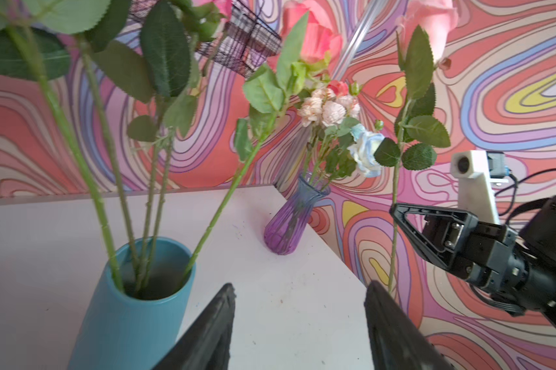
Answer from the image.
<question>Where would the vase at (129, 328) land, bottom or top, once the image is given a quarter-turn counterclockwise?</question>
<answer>Bottom.</answer>
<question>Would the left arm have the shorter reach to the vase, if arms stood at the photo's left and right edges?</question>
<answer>Yes.</answer>
